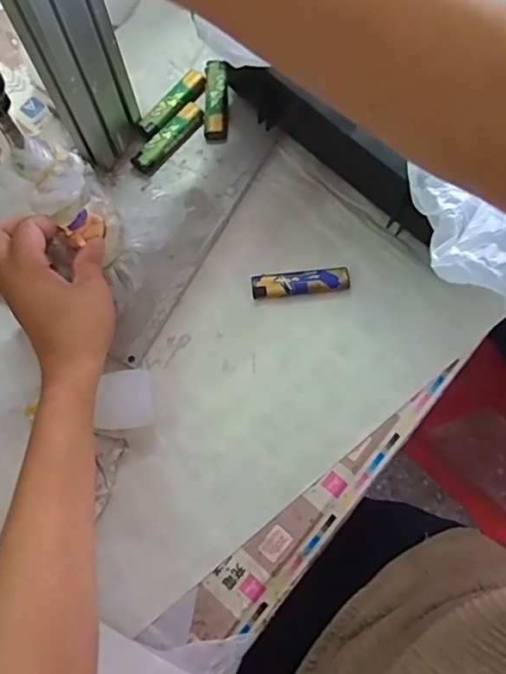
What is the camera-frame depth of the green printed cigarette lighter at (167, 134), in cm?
51.0
